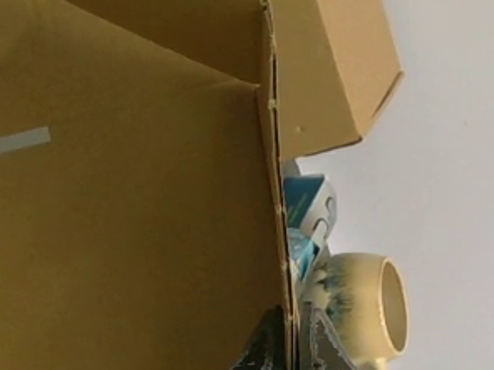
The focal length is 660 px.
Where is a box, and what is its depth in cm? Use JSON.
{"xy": [39, 293], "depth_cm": 17.2}
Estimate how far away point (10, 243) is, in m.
0.173
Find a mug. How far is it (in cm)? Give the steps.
Pixel: (355, 288)
Endpoints: (328, 256), (403, 350)
Apparent span = √((403 - 328)² + (350 - 256)²) = 120 px
Actual span ≈ 10.6 cm
Depth = focal length · actual span / apparent span = 660 · 10.6 / 120 = 58.3 cm
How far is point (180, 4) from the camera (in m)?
0.154
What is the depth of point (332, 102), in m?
0.430
